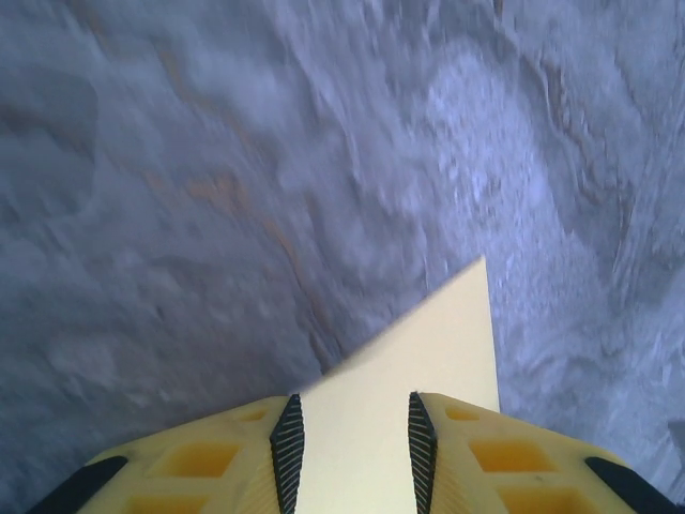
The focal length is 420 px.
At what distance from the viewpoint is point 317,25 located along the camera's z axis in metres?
0.08

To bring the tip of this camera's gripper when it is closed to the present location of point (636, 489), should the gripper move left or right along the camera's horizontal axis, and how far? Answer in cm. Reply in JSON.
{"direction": "right", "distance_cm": 3.6}

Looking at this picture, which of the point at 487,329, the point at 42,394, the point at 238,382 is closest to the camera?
the point at 42,394

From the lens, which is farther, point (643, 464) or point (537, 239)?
point (643, 464)

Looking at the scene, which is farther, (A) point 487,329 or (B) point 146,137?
(A) point 487,329

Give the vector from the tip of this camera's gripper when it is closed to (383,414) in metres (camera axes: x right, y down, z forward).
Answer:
(0.009, 0.008, 0.023)

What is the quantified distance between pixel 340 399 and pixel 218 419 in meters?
0.04

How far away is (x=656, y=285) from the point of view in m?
0.27

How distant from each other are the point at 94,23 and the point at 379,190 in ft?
0.20

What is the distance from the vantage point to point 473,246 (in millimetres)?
127

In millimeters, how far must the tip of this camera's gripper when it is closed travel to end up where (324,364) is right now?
13

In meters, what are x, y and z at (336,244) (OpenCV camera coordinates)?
(-0.002, -0.003, 0.093)

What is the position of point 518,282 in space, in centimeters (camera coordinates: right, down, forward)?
(6.1, 0.9, 14.9)

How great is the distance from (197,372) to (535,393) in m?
0.15

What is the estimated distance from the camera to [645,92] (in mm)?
190

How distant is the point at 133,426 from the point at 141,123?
0.05 meters

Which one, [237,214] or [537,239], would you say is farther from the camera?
[537,239]

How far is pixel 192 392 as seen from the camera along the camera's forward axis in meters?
0.08

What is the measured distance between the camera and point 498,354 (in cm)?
15.1

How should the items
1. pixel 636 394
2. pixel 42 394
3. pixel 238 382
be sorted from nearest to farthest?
pixel 42 394
pixel 238 382
pixel 636 394

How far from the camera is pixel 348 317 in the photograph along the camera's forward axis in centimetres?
10.0

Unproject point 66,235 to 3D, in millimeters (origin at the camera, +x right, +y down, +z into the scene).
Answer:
(-41, -3, 60)

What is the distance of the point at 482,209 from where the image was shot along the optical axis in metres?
0.13

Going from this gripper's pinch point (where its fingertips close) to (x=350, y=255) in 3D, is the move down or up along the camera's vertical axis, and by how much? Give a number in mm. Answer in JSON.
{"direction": "up", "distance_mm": 36}

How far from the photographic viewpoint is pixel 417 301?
0.377 ft

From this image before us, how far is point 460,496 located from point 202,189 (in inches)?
2.39

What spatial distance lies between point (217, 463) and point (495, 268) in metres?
0.10
